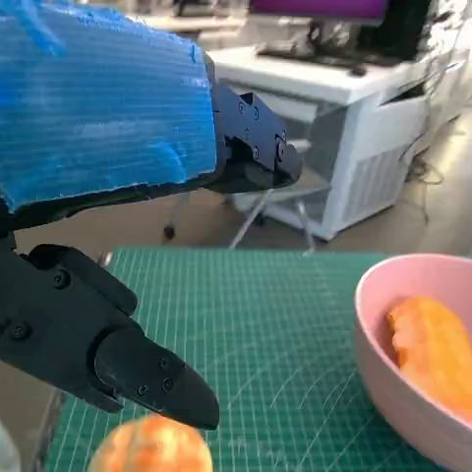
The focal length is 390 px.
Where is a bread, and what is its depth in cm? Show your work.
Location: (154, 442)
Endpoints: (102, 443), (205, 443)
Apparent span = 205 - 102 = 103 px
Physical span: about 6.7 cm
Depth = focal length * physical span / apparent span = 390 * 6.7 / 103 = 25.4 cm
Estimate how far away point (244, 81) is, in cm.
146.1
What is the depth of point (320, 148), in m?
1.69
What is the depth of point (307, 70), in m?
1.47
